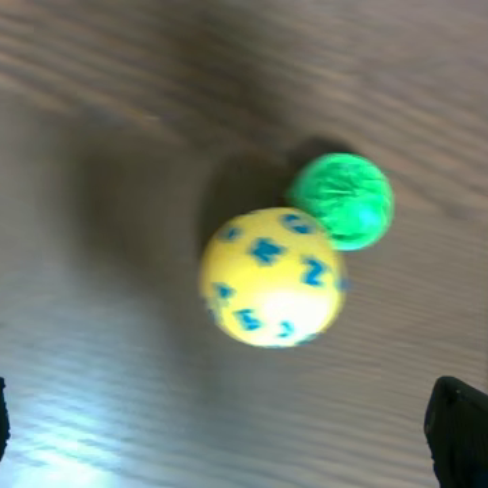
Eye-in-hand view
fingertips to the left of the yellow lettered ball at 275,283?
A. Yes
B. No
A

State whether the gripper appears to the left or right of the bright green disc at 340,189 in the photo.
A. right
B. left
B

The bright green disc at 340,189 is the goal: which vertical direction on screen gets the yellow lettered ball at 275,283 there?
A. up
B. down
A

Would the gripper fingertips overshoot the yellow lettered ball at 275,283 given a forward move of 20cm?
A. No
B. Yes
B

